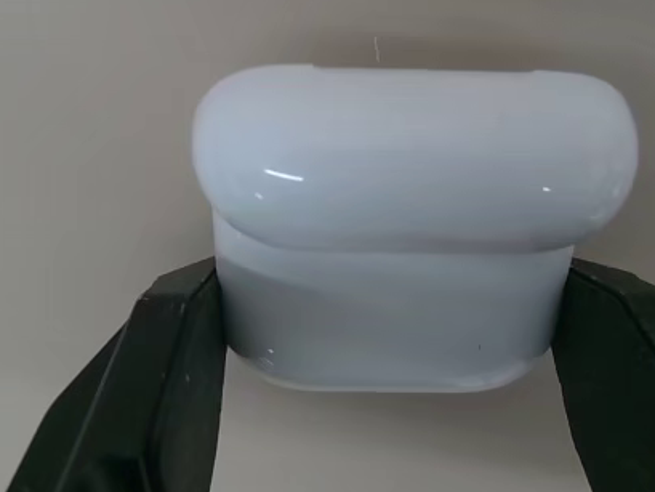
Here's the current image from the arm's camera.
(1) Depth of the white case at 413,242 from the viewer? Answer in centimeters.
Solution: 7.7 centimetres
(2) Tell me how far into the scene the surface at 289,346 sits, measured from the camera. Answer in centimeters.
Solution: 8.8 centimetres
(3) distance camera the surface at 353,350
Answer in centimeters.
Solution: 8.8 centimetres
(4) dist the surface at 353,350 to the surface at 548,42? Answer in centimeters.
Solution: 4.9 centimetres
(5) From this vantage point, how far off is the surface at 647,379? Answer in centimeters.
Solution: 6.9 centimetres
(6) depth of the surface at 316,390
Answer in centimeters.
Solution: 9.1 centimetres
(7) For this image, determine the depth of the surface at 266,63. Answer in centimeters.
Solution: 8.4 centimetres
